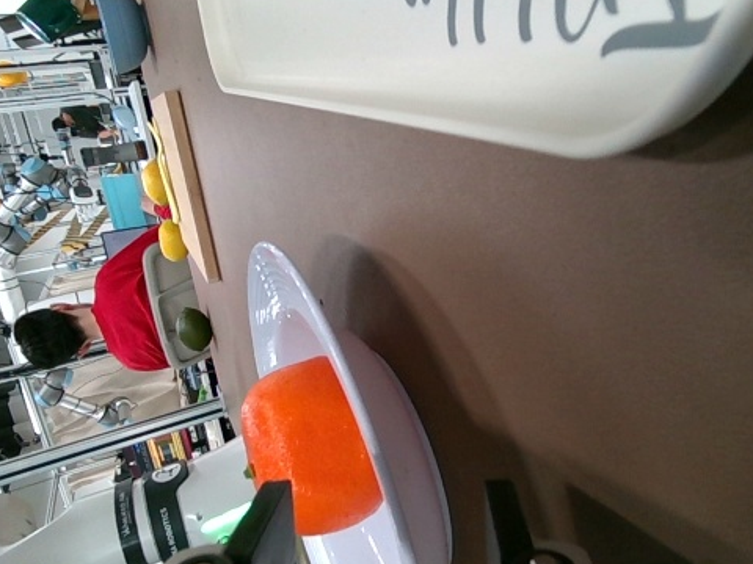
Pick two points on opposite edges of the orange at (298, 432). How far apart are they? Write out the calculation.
True span: about 6.2 cm
Opposite edges: (276, 372), (336, 530)
Span in the image = sqrt((336 - 276)^2 + (530 - 372)^2) = 169 px
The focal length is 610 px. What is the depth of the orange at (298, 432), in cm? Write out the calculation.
Distance from the camera = focal length * true span / span in the image = 610 * 6.2 / 169 = 22.4 cm
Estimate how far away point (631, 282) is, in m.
0.113
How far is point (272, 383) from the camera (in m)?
0.229
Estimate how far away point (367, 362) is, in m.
0.210
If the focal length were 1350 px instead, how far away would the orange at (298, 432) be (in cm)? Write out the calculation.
Distance from the camera = focal length * true span / span in the image = 1350 * 6.2 / 169 = 49.5 cm
